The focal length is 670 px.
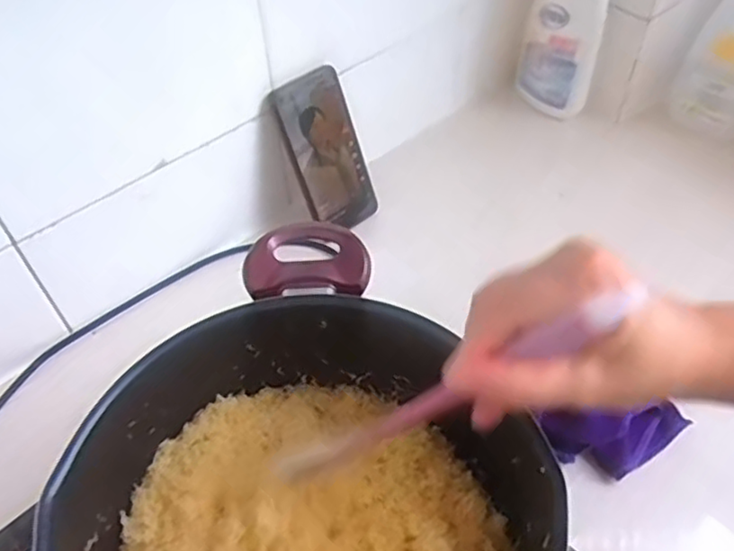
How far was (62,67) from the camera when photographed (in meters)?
0.565

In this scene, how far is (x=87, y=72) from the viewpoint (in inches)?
22.61

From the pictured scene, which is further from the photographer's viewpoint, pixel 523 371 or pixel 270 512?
pixel 270 512

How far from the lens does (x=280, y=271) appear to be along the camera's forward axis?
42.3 centimetres

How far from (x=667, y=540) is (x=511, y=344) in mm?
1830

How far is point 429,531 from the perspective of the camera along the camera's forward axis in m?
0.376

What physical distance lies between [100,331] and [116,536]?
0.271m

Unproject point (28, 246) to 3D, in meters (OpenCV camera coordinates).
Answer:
(-0.273, -0.024, 0.537)

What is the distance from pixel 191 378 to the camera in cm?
42.0

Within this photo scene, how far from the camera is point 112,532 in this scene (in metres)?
0.395

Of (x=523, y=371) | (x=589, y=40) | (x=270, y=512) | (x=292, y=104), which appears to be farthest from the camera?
(x=589, y=40)

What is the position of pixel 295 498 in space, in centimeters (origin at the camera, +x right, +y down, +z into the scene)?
(-4.2, 13.2, 39.5)

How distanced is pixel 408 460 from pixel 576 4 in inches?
22.17

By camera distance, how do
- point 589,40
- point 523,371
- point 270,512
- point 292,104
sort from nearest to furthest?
point 523,371 → point 270,512 → point 292,104 → point 589,40

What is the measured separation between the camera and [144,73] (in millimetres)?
601

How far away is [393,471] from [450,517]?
43mm

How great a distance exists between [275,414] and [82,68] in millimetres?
350

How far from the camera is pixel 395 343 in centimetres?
41.8

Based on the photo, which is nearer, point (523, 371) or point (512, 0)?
point (523, 371)

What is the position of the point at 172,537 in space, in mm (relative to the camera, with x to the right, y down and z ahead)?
(-116, 156, 397)

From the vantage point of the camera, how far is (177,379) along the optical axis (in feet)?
1.353

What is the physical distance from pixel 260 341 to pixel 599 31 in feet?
1.783
